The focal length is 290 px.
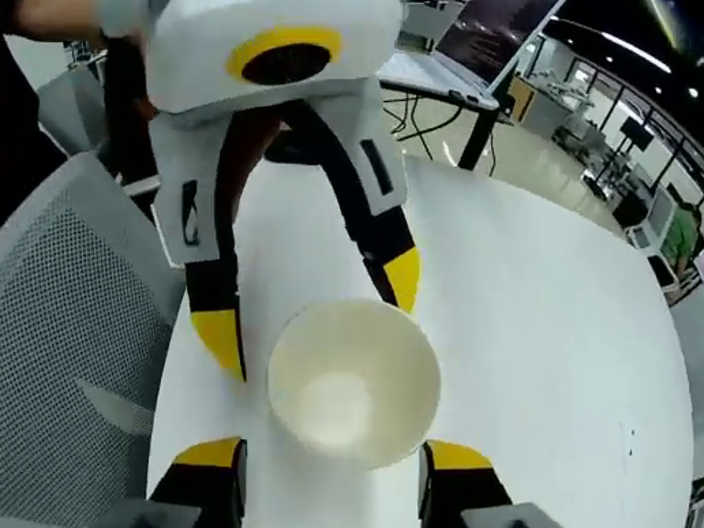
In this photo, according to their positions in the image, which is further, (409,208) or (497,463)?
(409,208)

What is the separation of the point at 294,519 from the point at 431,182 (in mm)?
448

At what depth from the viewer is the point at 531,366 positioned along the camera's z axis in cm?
25.7

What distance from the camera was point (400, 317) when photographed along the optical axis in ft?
0.392

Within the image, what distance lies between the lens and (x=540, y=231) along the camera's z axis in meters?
0.423

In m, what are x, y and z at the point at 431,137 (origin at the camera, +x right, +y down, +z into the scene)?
(0.694, -1.111, 2.258)

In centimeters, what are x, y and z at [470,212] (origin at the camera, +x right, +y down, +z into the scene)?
(17.4, -8.0, 39.6)

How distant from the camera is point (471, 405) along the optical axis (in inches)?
8.69

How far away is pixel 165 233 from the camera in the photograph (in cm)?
9.7

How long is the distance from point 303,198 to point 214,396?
9.65 inches

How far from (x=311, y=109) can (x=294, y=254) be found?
7.82 inches

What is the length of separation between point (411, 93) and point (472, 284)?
25.3 centimetres

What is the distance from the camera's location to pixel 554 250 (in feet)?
1.314

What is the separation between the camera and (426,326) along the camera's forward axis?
0.861 feet

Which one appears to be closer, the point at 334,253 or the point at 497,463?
the point at 497,463

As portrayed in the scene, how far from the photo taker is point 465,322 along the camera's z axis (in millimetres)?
275

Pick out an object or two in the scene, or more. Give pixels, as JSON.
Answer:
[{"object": "cup", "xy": [354, 381]}]

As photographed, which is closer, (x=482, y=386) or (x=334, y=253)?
(x=482, y=386)
